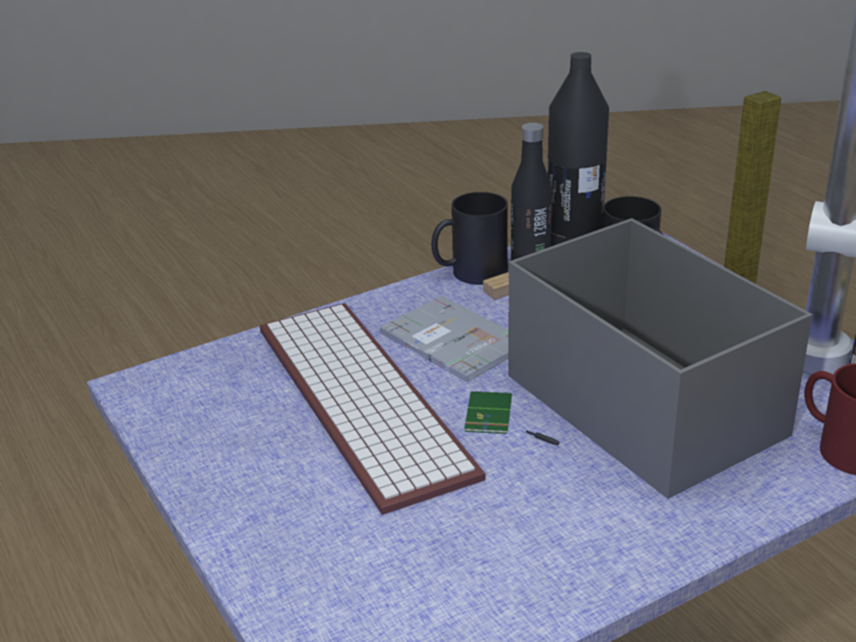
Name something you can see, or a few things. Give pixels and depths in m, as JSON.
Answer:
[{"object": "book", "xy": [450, 338], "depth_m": 1.540}, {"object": "keyboard", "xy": [370, 409], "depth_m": 1.395}]

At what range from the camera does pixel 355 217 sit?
3.86 meters

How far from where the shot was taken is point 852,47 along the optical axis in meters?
1.24

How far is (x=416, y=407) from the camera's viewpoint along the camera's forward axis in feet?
4.58

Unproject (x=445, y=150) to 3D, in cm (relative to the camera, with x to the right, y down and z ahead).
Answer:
(6.6, -65.8, 433.6)

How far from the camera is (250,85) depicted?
4476mm

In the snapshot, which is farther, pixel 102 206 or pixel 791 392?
pixel 102 206

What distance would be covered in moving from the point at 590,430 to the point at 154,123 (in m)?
3.56

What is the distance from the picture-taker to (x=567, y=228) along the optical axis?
1708 millimetres

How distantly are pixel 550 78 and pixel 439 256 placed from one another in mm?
3024

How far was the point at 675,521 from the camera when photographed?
1.23 meters

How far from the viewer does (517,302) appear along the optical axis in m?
1.40

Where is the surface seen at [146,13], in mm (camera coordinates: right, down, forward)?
(-1075, -1174, 4306)

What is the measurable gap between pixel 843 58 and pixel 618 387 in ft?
12.34

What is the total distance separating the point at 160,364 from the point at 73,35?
3198mm

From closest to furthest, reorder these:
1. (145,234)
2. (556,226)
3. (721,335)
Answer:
(721,335)
(556,226)
(145,234)

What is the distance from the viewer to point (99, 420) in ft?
9.53

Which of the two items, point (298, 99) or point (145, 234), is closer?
point (145, 234)
